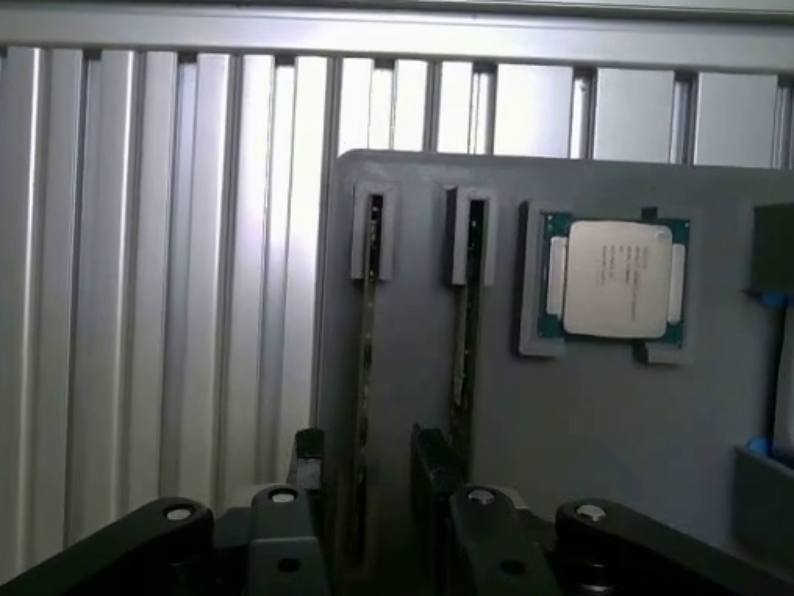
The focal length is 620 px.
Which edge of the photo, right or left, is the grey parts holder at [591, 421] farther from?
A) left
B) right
A
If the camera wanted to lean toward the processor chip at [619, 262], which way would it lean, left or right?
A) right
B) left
A
